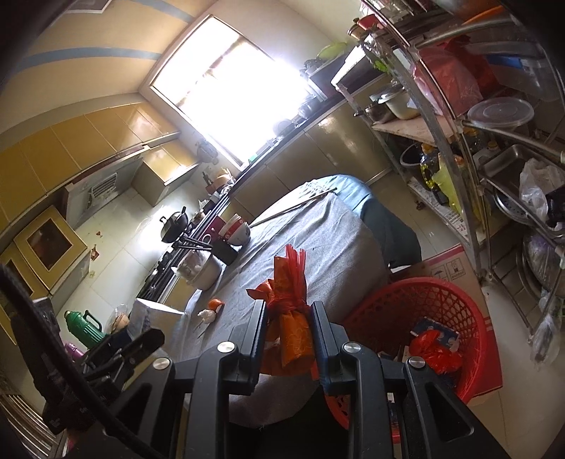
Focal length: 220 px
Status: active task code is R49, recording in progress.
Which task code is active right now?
The active task code is R49.
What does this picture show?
It shows a tilted view of a kitchen, with black gripper parts in front holding something orange and crinkly over a red basket.
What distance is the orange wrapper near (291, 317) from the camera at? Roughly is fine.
Roughly 0.1 m.
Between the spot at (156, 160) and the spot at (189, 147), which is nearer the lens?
The spot at (156, 160).
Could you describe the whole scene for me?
This is a kitchen seen at a steep tilt, with a bright window, yellowish cabinets and a counter covered by a greyish cloth. A metal shelving rack holding bowls, containers and bags stands on the right, and a red basket with some items in it sits below. Black gripper parts fill the foreground, with a crinkly orange item between them.
